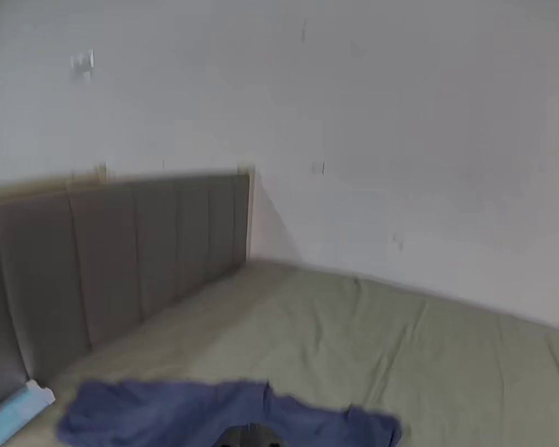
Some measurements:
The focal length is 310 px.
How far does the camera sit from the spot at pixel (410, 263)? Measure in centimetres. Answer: 112.3
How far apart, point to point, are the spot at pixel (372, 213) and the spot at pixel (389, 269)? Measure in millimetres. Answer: 220
